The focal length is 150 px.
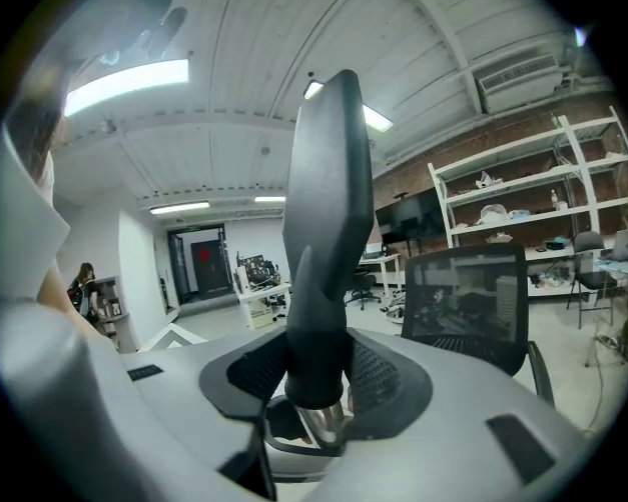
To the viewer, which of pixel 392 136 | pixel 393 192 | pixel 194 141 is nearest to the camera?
pixel 194 141

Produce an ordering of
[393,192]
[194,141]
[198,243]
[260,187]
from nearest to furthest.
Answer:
[194,141]
[393,192]
[260,187]
[198,243]

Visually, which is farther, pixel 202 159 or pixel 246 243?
pixel 246 243

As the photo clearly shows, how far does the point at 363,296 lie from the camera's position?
2.864 meters

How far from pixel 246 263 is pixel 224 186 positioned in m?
2.459

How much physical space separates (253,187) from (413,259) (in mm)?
3905

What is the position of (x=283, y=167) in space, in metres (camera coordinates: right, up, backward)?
(-0.652, 1.813, -3.029)

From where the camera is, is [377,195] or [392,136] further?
[377,195]

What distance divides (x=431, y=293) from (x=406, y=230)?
7.891ft

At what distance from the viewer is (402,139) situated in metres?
2.431

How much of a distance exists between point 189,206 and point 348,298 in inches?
155.16

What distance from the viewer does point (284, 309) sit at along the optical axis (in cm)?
310.5

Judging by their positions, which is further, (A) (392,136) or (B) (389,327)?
(A) (392,136)

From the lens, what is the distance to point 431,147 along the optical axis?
2125 mm

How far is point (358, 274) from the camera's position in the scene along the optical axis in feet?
9.115

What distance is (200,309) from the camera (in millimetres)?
4204

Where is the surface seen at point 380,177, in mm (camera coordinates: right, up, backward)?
(1574, 1771, -3267)

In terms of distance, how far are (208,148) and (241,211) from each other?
10.694 feet

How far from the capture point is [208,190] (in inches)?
119.54

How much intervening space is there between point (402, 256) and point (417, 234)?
0.768 m

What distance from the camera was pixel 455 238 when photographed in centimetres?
200.7

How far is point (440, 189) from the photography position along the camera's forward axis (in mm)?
1696

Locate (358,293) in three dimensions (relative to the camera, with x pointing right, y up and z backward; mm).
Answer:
(997, -963, -3281)
